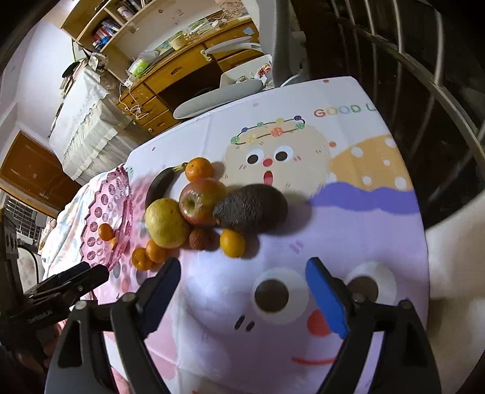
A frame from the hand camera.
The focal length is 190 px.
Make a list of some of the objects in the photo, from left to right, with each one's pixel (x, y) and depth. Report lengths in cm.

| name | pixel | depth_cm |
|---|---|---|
| small orange fruit | [105, 232] | 36.0 |
| small orange fruit | [140, 260] | 26.4 |
| wooden desk | [152, 91] | 98.5 |
| small orange fruit | [157, 254] | 25.7 |
| dark banana | [157, 190] | 32.6 |
| red apple | [197, 200] | 22.1 |
| small orange fruit | [197, 168] | 27.6 |
| small orange fruit | [232, 243] | 21.1 |
| white storage bin | [249, 69] | 66.1 |
| dark avocado | [255, 208] | 18.5 |

